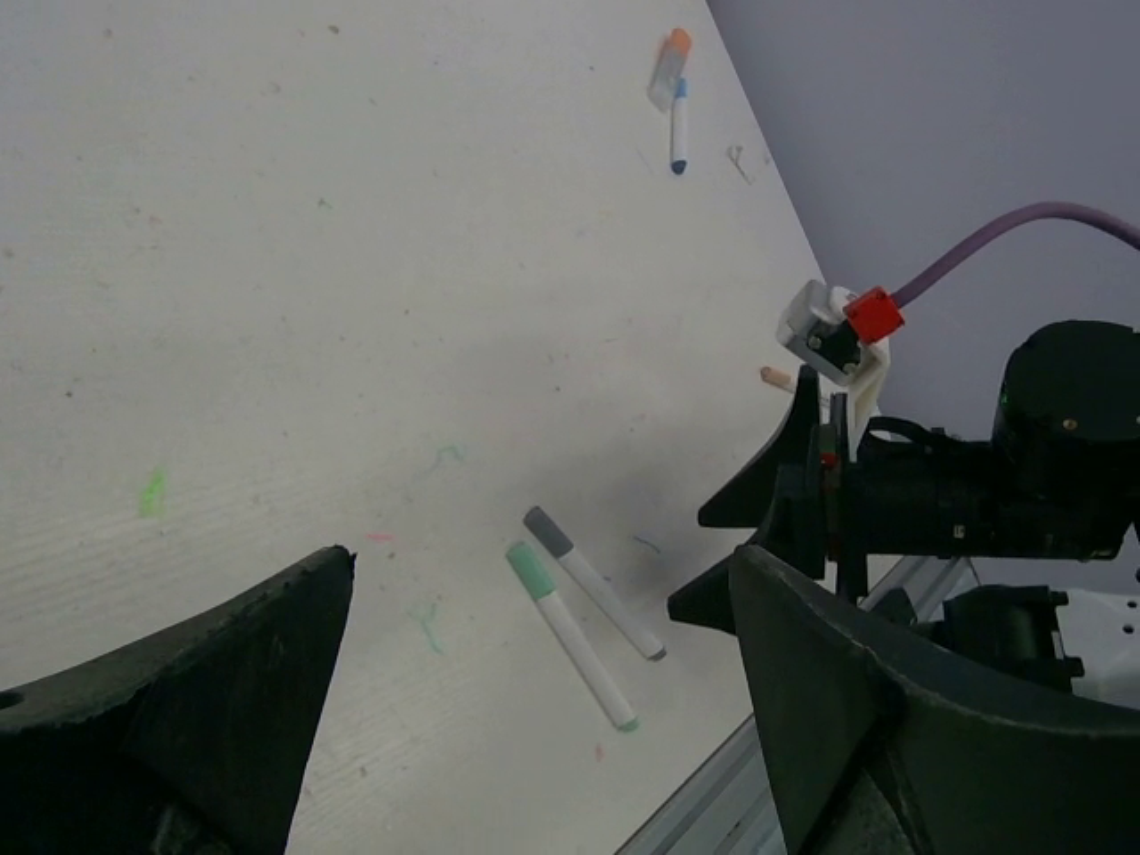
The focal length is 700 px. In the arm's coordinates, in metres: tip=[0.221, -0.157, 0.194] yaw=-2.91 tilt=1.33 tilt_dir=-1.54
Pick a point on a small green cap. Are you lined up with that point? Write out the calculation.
Small green cap: at (537, 579)
Spot straight below the gripper: (261, 638)
Gap right in the image ≈ 0.137 m
Gap up in the image ≈ 0.042 m
Image right, in the arm's axes = (cos(yaw), sin(yaw)) = (cos(-2.91), sin(-2.91)) = (-0.973, -0.230)
Image up, in the arm's axes = (-sin(yaw), cos(yaw)) = (0.230, -0.973)
Move = gap right * image right + gap up * image up = 0.137 * (-0.973, -0.230) + 0.042 * (0.230, -0.973) = (-0.124, -0.072) m
Goal = tip + move = (0.221, -0.157) + (-0.124, -0.072) = (0.097, -0.229) m
Length of the move = sqrt((-0.124)^2 + (-0.072)^2) = 0.143 m
Lined up (within 0.02 m)? 0.143 >= 0.02, so no
